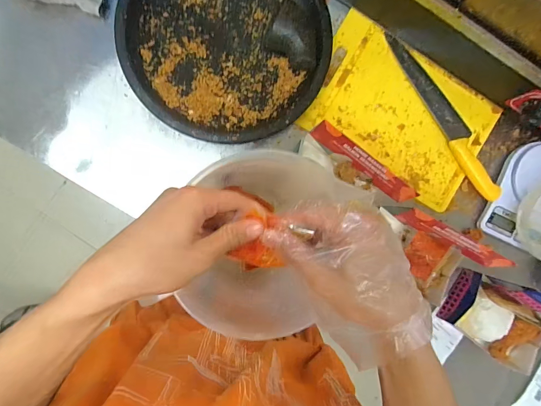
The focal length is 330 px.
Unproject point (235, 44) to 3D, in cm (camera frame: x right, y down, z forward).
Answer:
(-6.2, -27.7, 58.4)

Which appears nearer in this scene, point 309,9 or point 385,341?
point 385,341

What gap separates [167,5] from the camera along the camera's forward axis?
1.838 ft

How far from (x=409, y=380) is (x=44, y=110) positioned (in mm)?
655

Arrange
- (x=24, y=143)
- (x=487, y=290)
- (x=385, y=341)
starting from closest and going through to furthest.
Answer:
1. (x=385, y=341)
2. (x=24, y=143)
3. (x=487, y=290)

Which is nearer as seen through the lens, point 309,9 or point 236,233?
point 236,233

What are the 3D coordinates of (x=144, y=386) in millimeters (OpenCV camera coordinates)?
(-97, 140, 247)

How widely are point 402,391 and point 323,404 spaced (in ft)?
0.262

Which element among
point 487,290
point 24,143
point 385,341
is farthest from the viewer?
point 487,290

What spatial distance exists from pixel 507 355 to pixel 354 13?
700mm

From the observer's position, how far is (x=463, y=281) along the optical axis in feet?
2.073

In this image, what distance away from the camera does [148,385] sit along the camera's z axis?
0.249 meters

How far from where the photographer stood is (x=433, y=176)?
2.089 feet

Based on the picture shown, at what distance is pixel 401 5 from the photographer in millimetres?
652

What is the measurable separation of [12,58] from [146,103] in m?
0.257

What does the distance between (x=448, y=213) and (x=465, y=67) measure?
28.0cm

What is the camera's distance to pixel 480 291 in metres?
0.613

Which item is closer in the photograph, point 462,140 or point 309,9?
point 309,9

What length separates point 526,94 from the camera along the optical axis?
585 millimetres

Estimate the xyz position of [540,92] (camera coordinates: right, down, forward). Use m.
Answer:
(0.438, -0.180, 0.565)

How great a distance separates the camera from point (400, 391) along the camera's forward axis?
27.5cm

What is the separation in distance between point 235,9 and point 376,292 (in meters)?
0.545

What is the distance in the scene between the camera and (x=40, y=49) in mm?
562
